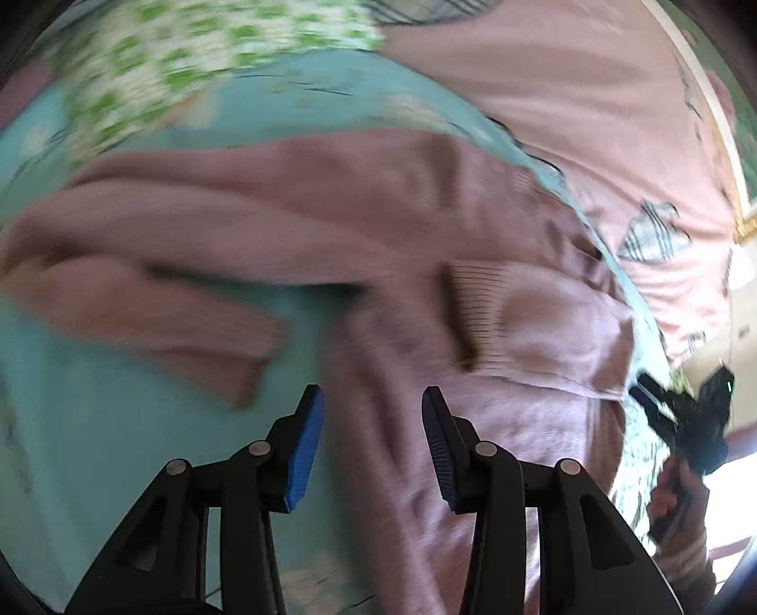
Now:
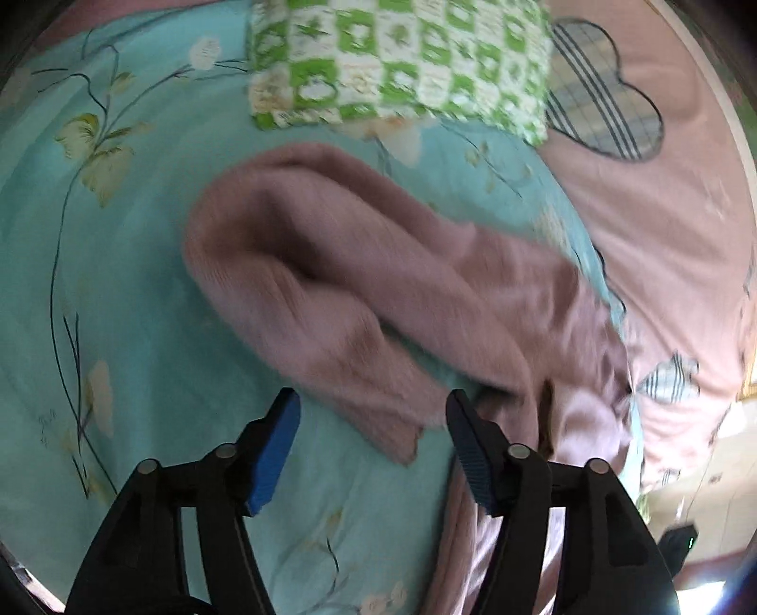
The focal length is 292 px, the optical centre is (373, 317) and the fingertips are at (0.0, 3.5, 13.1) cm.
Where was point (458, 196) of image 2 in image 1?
[266, 126]
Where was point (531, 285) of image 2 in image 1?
[382, 171]
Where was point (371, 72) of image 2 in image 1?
[147, 76]
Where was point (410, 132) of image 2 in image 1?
[204, 100]
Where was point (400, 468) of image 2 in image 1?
[232, 407]
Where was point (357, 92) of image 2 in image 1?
[143, 98]
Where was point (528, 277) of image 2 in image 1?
[374, 164]
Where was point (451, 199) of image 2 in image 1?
[258, 133]
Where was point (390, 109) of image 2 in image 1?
[181, 92]
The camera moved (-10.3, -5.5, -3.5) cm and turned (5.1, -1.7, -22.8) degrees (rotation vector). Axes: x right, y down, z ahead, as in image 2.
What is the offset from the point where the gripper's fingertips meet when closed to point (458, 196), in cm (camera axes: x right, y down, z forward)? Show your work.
Same point in image 1: (266, 126)
Lens distortion: too large to triangulate
Depth by eye ≈ 25.3 cm
Right of the camera ≈ 8.1 cm
Down from the camera ≈ -11.6 cm
From the fingertips = (right, down, depth) − fingertips = (8.1, -11.6, 25.3) − (0.0, 3.5, 13.1) = (8.1, -15.1, 12.2) cm
Would closing now pinch that exact spot? no
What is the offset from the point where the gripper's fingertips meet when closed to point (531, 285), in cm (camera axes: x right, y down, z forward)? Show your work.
Same point in image 1: (382, 171)
Lens distortion: too large to triangulate
Depth by eye ≈ 25.8 cm
Right of the camera ≈ 15.6 cm
Down from the camera ≈ -3.1 cm
From the fingertips = (right, down, depth) − fingertips = (15.6, -3.1, 25.8) − (0.0, 3.5, 13.1) = (15.6, -6.6, 12.7) cm
Would closing now pinch that exact spot? no
